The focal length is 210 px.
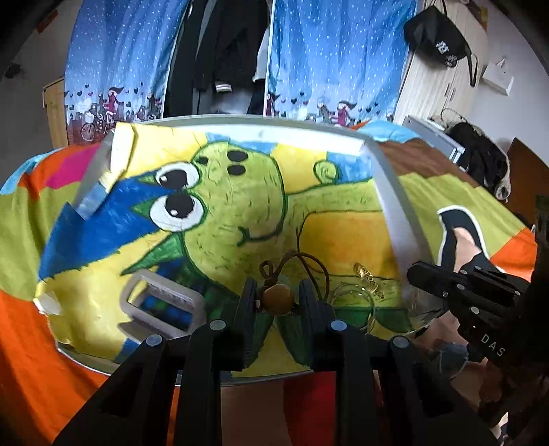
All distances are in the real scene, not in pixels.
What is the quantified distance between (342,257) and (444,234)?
180 mm

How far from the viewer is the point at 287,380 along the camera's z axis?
0.148 metres

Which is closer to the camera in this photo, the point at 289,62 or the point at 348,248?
the point at 348,248

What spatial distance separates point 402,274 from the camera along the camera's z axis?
0.199 m

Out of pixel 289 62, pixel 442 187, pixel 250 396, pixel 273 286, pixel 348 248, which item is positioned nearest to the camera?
pixel 273 286

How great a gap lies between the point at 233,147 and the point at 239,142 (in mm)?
11

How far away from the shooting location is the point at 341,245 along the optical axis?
0.663 feet

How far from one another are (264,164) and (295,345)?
0.186m

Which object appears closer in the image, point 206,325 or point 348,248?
point 206,325

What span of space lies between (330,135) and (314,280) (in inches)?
7.37

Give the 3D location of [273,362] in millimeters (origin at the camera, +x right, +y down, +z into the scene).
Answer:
(-1, 93, 128)

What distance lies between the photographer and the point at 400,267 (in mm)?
203

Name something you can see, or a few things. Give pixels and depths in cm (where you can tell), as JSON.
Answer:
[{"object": "chain", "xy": [369, 274]}, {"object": "tray", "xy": [387, 192], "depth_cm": 23.5}, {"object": "bead", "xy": [277, 299], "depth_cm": 10.6}]

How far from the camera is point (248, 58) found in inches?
27.39

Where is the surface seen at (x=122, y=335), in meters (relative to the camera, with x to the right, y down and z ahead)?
(-0.125, 0.085, 0.122)

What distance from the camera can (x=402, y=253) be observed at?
0.208 metres

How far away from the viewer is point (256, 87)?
86.7 cm

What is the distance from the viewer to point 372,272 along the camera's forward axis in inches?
7.65
